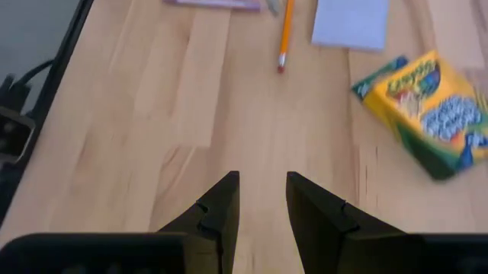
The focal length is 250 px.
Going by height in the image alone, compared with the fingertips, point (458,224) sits lower.
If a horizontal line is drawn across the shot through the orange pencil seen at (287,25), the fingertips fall below it.
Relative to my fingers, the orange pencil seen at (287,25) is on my right.
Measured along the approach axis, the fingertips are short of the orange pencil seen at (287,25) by 22.2 cm.
